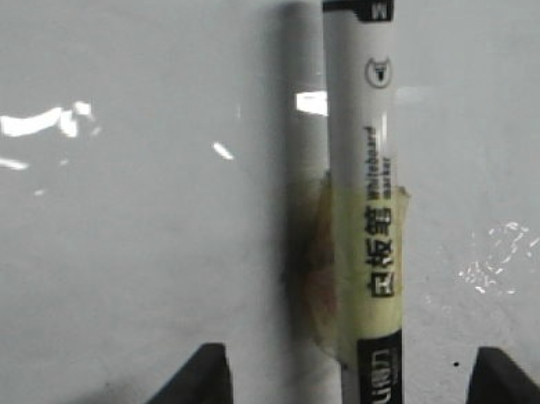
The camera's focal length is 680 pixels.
<question>Tell me the end-effector-frame translation to the marker seen at (369, 270). No need to be exact.</question>
<answer>0.00 m to the right, 0.01 m up and 0.04 m forward</answer>
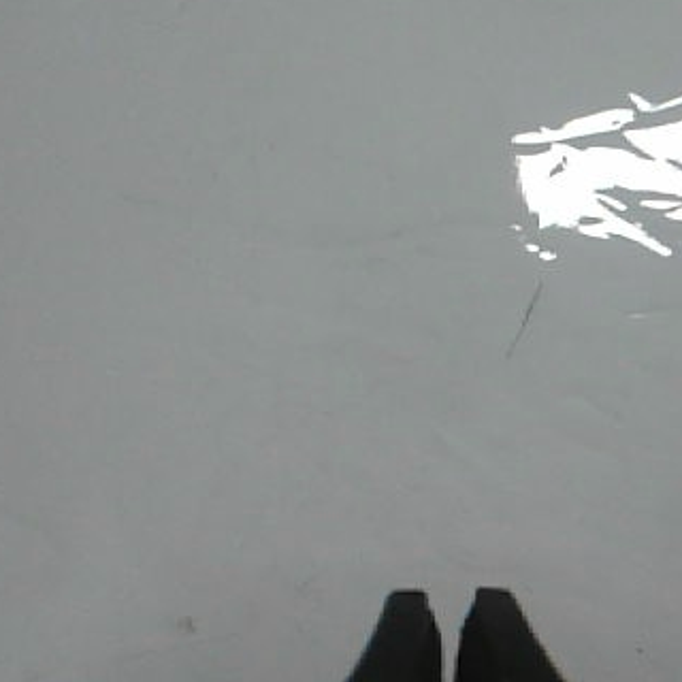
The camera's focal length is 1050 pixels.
<question>Tell me the end-effector-frame translation to the thin dark scratch seen at (525, 318). No need to be exact.</question>
<answer>0.02 m to the right, 0.01 m up and 0.09 m forward</answer>
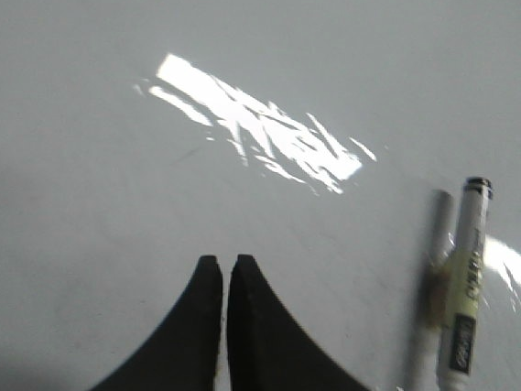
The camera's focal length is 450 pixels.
<question>Tell me the end-effector-frame translation to the marker seen at (463, 297). No need to be exact.</question>
<answer>0.12 m to the right, 0.08 m down and 0.10 m forward</answer>
